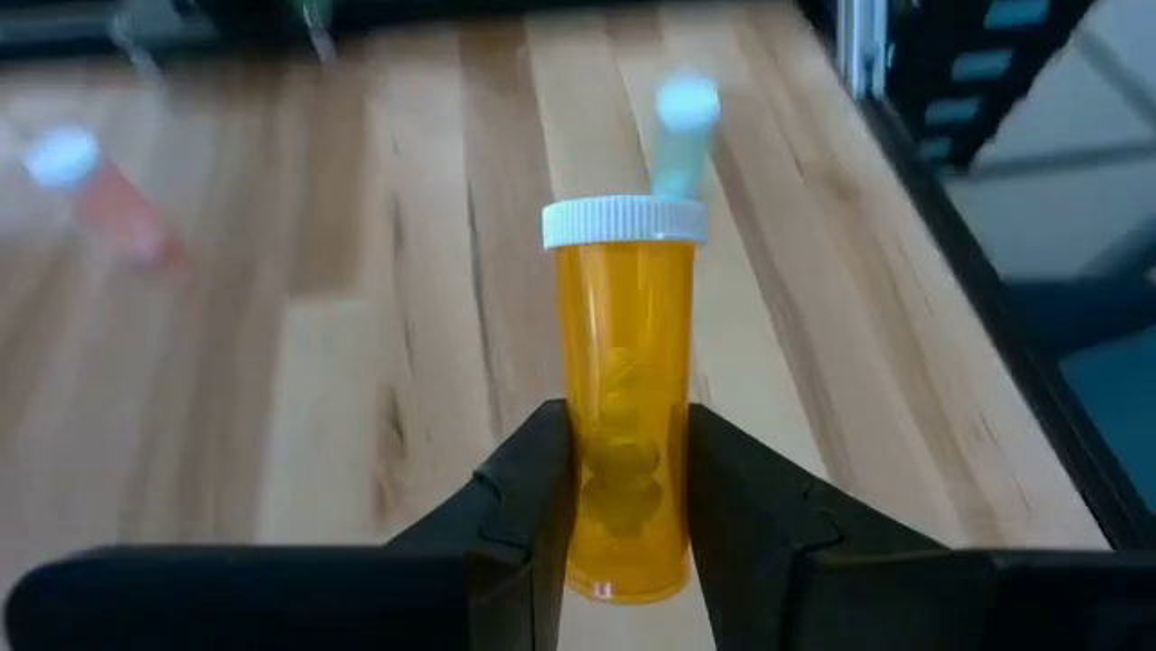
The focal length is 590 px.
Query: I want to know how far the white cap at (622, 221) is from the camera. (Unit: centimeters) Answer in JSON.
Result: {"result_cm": 8.6}
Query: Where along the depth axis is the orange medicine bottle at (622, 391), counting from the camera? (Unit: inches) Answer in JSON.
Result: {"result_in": 3.5}
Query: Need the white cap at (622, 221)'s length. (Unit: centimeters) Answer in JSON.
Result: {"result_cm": 2.6}
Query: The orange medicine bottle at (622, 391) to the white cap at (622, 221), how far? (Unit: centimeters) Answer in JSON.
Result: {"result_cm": 2.5}
